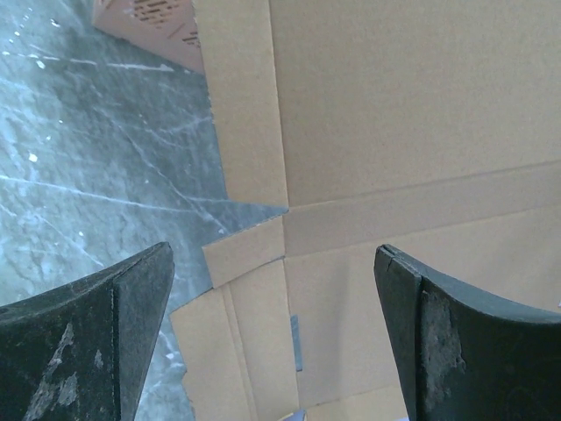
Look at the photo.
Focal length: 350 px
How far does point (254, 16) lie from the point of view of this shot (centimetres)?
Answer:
12.2 cm
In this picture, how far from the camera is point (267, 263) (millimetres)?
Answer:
166 mm
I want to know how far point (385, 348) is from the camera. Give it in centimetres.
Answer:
22.2 cm
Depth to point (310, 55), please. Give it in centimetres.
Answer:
13.1 cm
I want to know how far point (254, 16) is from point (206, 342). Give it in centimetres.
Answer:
14.5 cm
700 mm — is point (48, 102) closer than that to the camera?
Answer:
Yes
